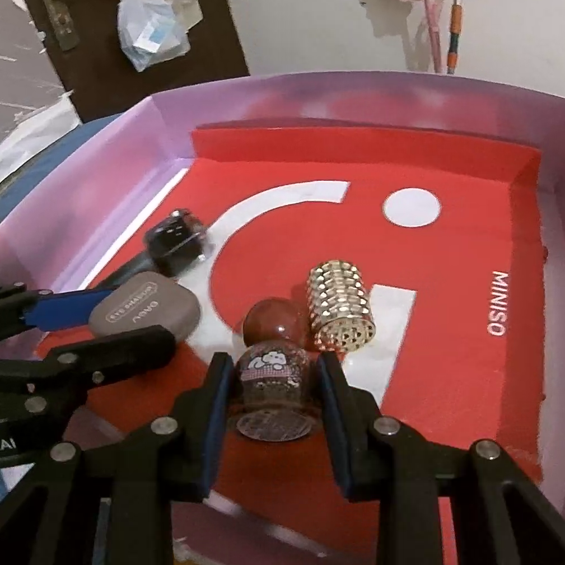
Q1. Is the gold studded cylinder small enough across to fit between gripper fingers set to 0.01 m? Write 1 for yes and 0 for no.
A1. 0

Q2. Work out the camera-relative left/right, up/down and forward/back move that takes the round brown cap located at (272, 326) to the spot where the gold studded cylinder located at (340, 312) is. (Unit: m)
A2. right: 0.024, up: 0.005, back: 0.001

